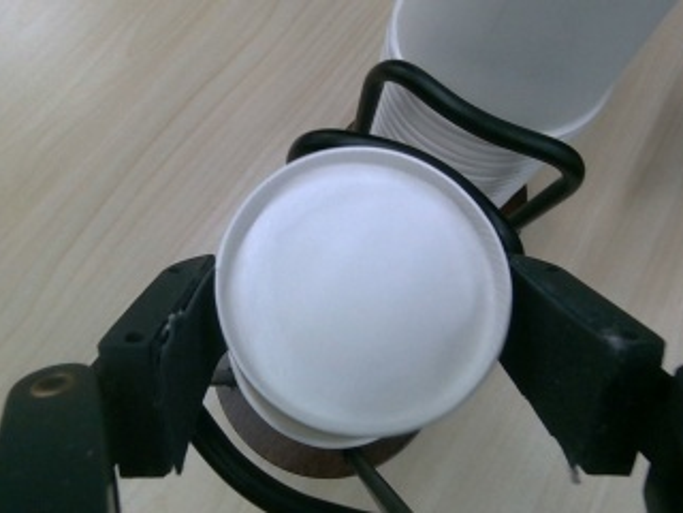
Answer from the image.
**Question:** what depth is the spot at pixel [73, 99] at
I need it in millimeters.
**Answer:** about 256 mm

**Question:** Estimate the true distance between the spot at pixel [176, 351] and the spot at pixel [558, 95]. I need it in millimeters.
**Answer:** about 119 mm

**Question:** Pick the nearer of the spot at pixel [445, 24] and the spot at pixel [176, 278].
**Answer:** the spot at pixel [176, 278]

